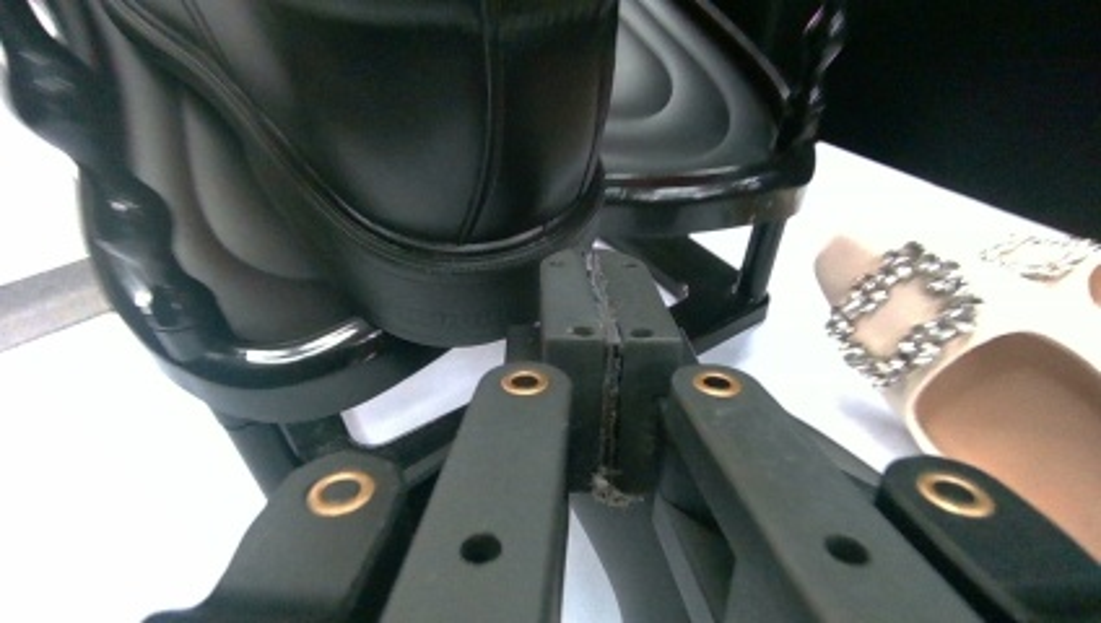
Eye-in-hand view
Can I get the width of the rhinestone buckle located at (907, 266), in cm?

roughly 5.3 cm

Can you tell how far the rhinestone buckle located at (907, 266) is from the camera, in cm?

roughly 22.1 cm

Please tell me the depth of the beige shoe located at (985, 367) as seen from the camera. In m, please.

roughly 0.217 m

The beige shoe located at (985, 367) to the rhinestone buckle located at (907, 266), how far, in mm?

roughly 49 mm

